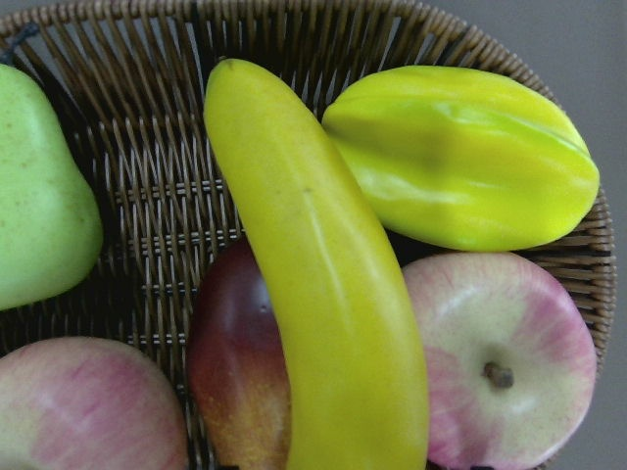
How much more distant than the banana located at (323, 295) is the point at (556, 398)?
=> 20 millimeters
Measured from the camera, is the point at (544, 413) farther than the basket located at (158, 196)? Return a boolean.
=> False
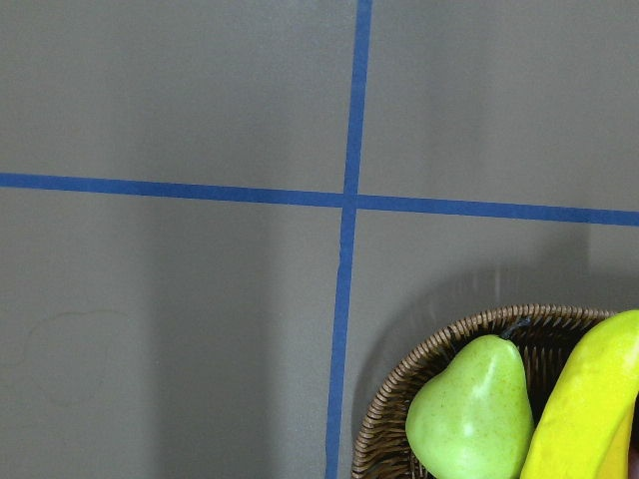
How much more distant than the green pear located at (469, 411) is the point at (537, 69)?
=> 50 millimeters
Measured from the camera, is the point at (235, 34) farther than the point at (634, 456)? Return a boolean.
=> True
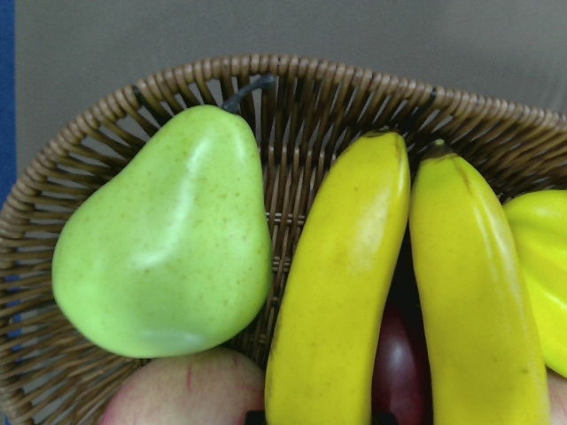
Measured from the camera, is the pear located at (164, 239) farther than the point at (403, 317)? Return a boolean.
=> False
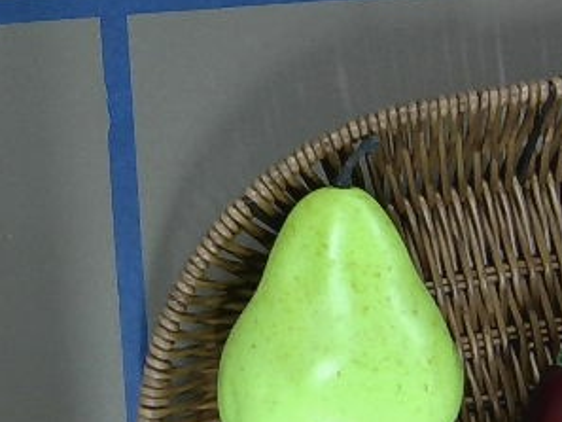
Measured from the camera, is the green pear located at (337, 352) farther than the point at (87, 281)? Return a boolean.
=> False
